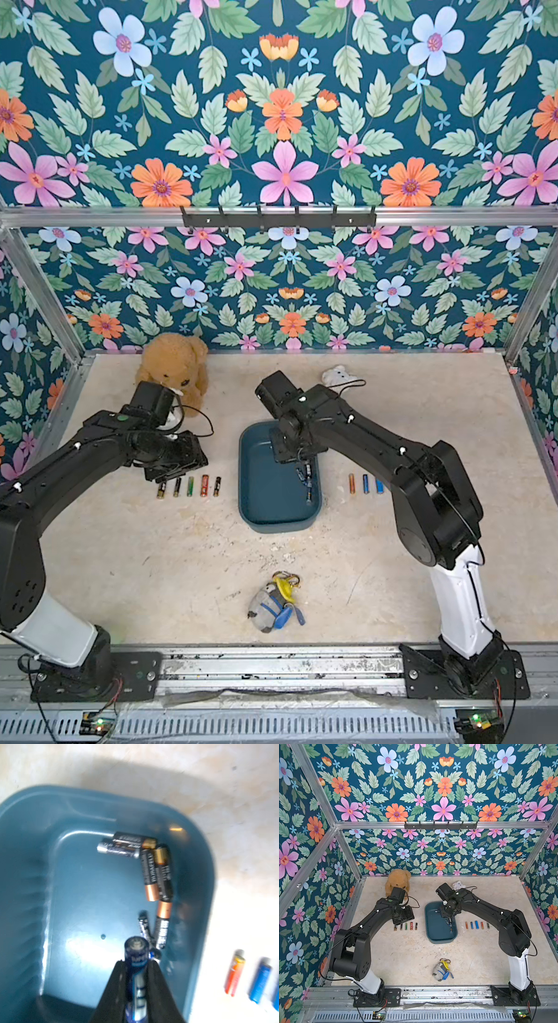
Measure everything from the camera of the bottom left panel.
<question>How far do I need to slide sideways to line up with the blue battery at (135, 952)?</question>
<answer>right by 3 millimeters</answer>
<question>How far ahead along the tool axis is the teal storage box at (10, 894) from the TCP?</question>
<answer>about 49 millimeters</answer>
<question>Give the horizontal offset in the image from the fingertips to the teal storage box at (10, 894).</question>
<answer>left by 100 millimeters</answer>
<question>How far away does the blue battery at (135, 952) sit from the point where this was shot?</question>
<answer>about 78 millimeters</answer>
